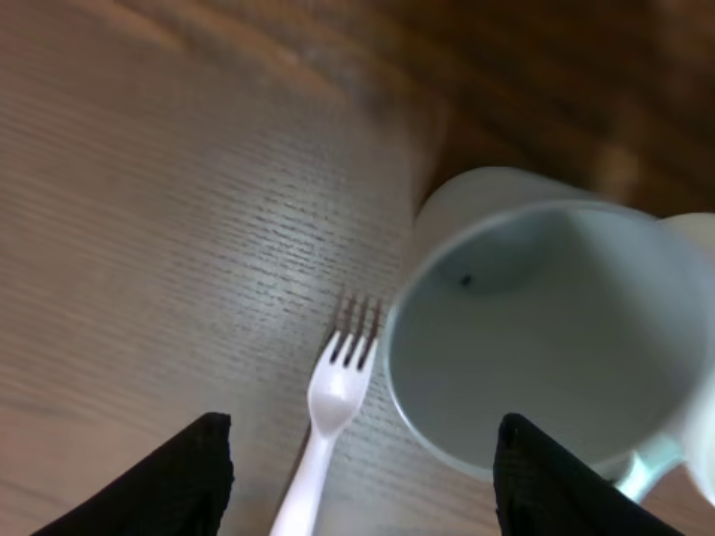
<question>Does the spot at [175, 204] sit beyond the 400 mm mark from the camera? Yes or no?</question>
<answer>no</answer>
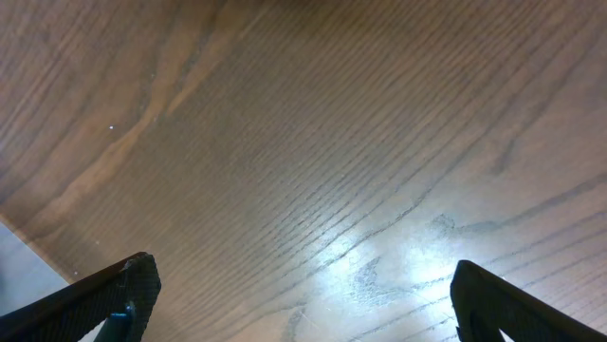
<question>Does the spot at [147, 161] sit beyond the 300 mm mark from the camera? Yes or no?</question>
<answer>no</answer>
